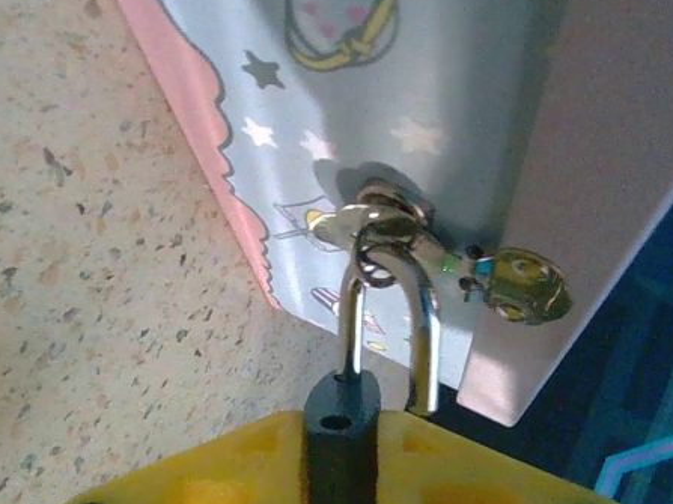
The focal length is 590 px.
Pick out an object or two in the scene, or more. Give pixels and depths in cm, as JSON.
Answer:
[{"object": "box hasp", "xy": [392, 203], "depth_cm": 8.7}]

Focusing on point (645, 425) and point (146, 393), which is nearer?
point (146, 393)

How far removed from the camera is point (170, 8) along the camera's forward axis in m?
0.076

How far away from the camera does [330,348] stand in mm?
252

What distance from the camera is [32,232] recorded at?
8.3cm

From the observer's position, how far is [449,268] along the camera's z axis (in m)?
0.094

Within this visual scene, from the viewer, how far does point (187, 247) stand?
121mm

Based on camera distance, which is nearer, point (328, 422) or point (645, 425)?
point (328, 422)

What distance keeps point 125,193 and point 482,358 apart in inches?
3.16

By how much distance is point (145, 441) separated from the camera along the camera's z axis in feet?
0.447

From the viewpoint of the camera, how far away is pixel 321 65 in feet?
0.235

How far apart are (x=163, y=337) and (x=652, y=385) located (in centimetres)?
60.2

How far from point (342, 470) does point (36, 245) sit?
54 mm

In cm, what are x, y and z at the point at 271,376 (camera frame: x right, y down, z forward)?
(-2.2, 4.2, 19.8)

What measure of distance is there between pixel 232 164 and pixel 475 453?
0.063m

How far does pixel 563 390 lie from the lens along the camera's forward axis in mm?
618

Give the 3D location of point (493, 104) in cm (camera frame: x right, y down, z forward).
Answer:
(1.7, -1.6, 6.3)

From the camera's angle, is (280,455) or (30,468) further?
(30,468)
